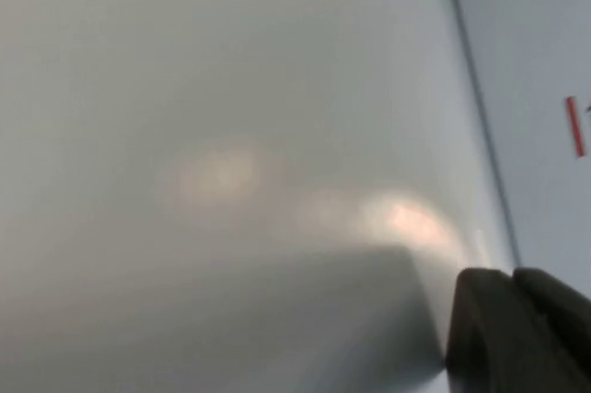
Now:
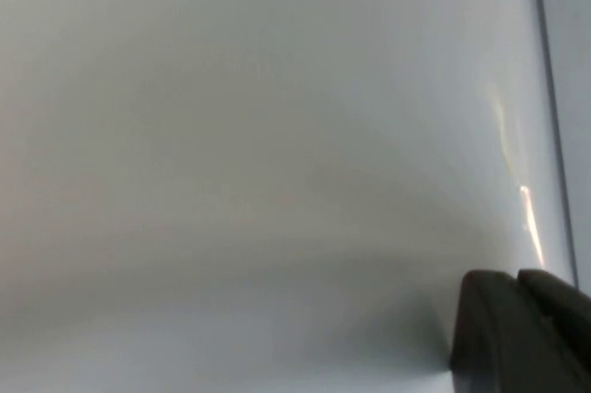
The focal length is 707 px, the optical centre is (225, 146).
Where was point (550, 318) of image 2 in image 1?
on the gripper
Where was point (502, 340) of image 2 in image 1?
on the gripper
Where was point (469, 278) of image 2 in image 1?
on the gripper
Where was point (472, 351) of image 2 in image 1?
on the gripper
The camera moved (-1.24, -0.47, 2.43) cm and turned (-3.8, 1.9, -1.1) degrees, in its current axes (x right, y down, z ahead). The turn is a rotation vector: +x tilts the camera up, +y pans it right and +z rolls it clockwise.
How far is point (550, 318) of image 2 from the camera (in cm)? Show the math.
In image 1: it moves with the camera, so can't triangulate
Depth by eye ≈ 9.4 cm
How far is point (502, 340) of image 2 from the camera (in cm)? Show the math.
In image 1: it moves with the camera, so can't triangulate
Depth by eye ≈ 8.7 cm
